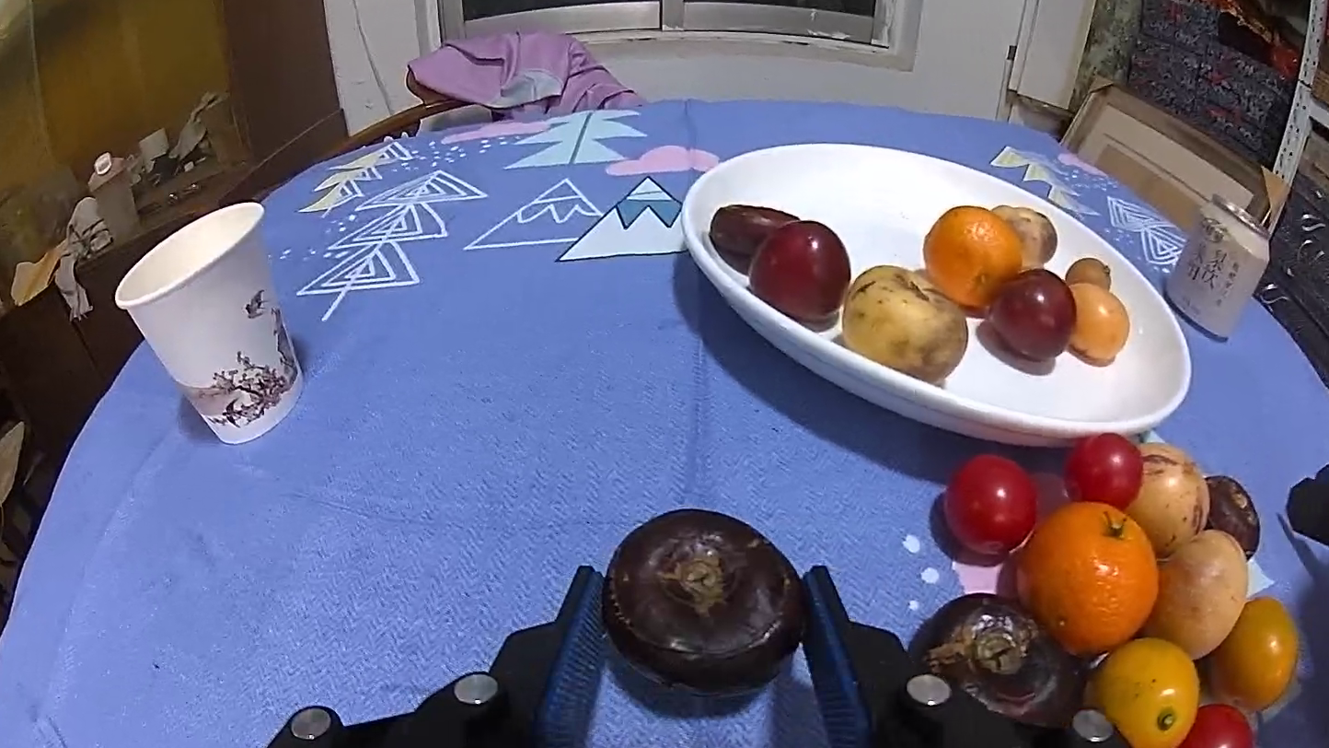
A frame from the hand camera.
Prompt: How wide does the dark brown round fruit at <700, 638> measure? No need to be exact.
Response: Probably around 4 centimeters.

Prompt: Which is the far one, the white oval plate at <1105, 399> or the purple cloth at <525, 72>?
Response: It would be the purple cloth.

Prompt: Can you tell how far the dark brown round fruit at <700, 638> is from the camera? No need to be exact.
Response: Somewhere near 10 centimeters.

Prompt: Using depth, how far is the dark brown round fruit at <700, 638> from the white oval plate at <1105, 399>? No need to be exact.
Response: Around 21 centimeters, point to point.

